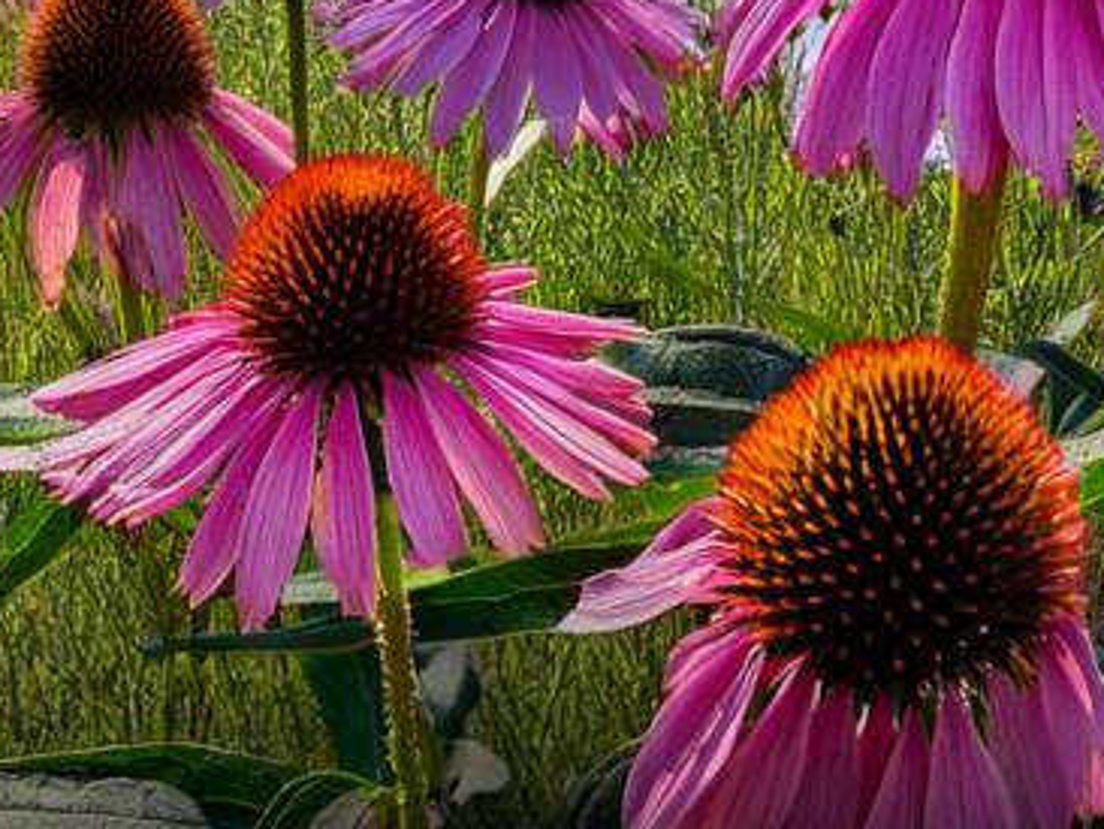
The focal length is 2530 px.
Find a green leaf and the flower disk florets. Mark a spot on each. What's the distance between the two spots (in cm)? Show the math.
Green leaf: pixel (58, 809), depth ~ 29.5 cm
Flower disk florets: pixel (903, 523), depth ~ 27.6 cm
Offset across the image ~ 10.3 cm
Depth offset = 29.5 - 27.6 = 1.9 cm
Distance = sqrt(offset across the image**2 + depth offset**2) = sqrt(10.3**2 + 1.9**2) = 10.5 cm
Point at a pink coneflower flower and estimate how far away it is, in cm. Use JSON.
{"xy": [345, 396], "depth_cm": 31.0}
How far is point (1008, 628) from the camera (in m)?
0.276
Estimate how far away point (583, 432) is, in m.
0.302
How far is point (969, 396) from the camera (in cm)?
28.1
